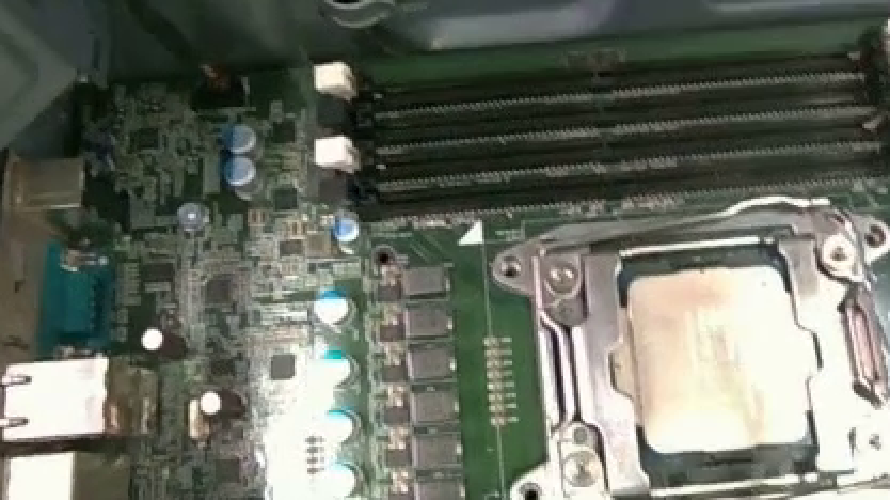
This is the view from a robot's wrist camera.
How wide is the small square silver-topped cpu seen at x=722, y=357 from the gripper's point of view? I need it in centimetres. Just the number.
4.4
